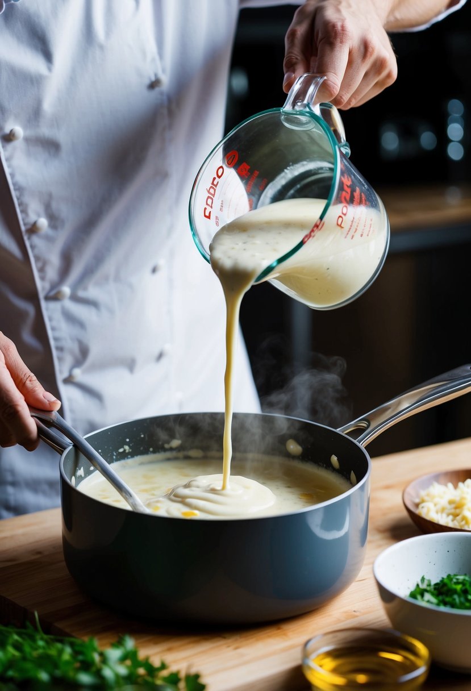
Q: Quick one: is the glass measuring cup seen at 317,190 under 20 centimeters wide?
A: yes
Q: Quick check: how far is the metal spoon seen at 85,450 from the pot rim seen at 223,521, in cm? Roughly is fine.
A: 14 centimeters
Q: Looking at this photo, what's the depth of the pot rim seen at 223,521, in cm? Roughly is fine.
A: 76 centimeters
